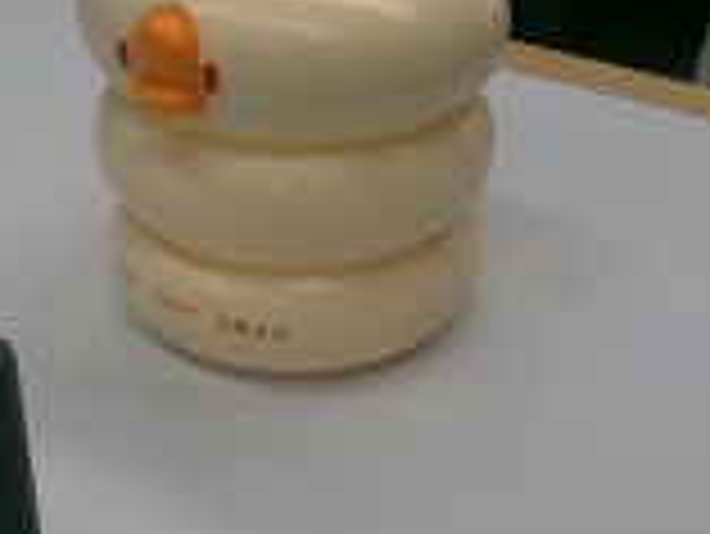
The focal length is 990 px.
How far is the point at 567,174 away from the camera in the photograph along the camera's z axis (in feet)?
1.22

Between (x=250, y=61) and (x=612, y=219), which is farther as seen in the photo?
(x=612, y=219)

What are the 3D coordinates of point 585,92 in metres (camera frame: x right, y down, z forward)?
(0.105, -0.078, 0.445)

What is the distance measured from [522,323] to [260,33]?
12.3 cm

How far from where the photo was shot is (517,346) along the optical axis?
276mm

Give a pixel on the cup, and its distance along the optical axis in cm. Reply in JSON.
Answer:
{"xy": [296, 133], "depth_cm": 21.5}

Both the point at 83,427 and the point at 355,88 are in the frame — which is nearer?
the point at 355,88

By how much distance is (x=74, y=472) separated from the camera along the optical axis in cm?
22.8

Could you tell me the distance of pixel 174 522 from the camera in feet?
0.71

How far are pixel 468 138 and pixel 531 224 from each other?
0.339 feet

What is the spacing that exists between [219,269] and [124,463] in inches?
2.00

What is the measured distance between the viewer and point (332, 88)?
0.690ft

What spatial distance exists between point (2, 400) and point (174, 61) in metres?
0.14

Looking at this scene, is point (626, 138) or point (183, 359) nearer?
point (183, 359)

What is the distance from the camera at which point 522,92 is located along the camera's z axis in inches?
17.25

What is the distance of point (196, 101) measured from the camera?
210 mm

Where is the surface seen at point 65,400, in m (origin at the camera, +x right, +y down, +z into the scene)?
(-0.072, 0.034, 0.250)

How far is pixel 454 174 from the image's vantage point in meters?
0.24
